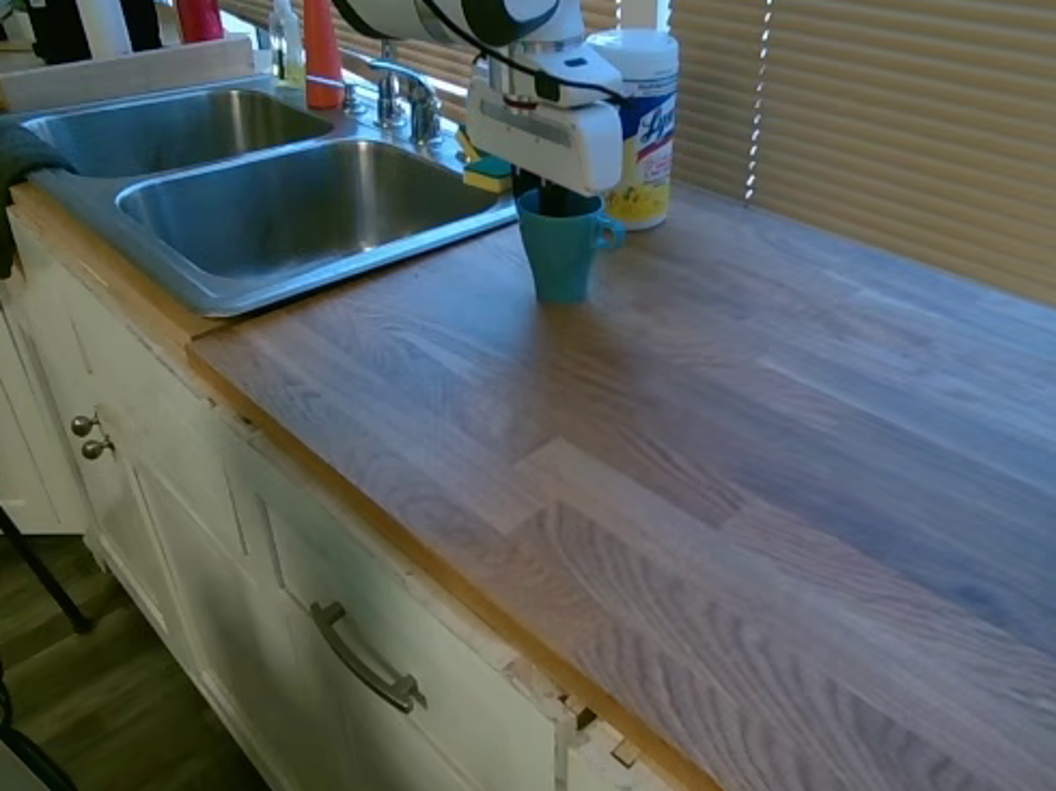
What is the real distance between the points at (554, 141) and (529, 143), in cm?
4.1
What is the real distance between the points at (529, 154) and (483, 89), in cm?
8.4
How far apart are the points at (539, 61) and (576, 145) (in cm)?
7.5
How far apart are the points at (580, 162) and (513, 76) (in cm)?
9.3
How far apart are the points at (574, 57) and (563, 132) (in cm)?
6.3
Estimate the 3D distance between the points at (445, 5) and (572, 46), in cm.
13.9
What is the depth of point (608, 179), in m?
0.735
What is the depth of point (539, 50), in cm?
71.2
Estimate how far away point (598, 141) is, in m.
0.714
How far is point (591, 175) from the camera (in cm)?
72.3
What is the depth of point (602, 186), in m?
0.734
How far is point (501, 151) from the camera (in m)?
0.825
